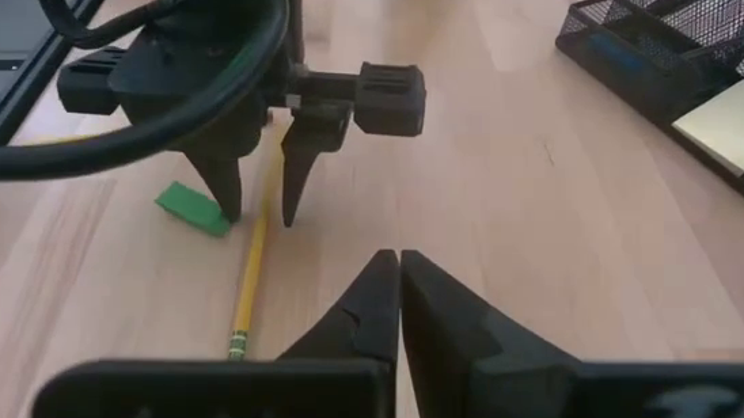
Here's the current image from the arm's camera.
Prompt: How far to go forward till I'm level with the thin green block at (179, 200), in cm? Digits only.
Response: 17.0

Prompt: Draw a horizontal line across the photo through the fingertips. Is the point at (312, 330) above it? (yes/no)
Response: no

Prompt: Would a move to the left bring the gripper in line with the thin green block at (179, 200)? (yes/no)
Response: yes

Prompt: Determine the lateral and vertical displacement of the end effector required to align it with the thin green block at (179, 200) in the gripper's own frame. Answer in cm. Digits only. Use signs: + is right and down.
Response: (-12.6, 4.3)

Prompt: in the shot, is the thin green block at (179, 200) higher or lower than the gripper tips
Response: higher

